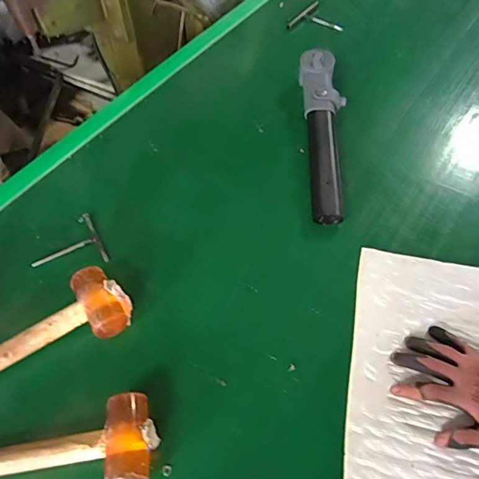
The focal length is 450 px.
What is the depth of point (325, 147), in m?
0.78
